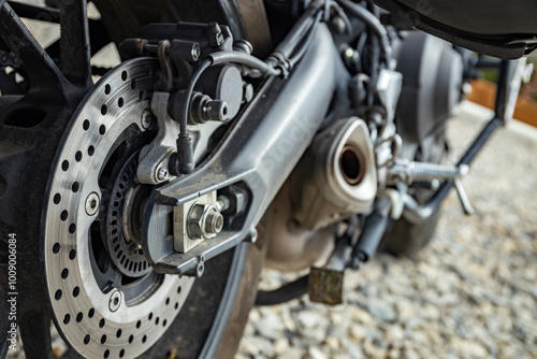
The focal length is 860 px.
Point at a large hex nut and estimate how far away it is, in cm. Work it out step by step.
Pixel: (196, 220)
Opposite edges: (192, 239), (199, 203)
Size in pixels = sqrt((199 - 192)**2 + (239 - 203)**2) = 37 px
Real size ~ 2.9 cm
Distance from the camera = focal length * real size / size in pixels = 860 * 2.9 / 37 = 67.4 cm
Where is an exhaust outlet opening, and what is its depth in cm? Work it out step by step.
Pixel: (351, 164)
Opposite edges: (347, 145), (356, 184)
Size in pixels = sqrt((356 - 347)**2 + (184 - 145)**2) = 40 px
Real size ~ 4.1 cm
Distance from the camera = focal length * real size / size in pixels = 860 * 4.1 / 40 = 88.1 cm
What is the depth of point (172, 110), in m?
0.697
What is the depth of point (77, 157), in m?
0.643
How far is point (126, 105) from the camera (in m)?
0.677
